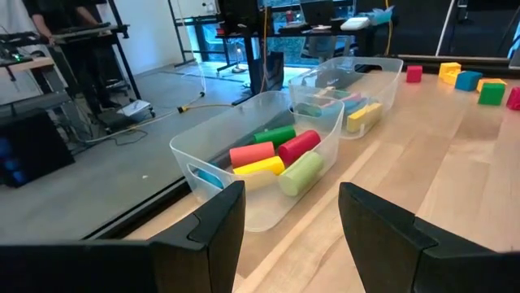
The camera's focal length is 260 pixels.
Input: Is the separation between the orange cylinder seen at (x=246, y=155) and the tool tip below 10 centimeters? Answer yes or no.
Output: no
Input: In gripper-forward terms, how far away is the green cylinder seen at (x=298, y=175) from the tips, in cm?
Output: around 17.9 centimeters
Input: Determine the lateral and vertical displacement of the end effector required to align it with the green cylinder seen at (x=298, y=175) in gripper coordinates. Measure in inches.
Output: right: 1.2 inches, down: 3.0 inches
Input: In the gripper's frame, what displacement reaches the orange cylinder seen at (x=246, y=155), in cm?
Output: left: 3.2 centimeters, down: 7.4 centimeters, forward: 23.8 centimeters
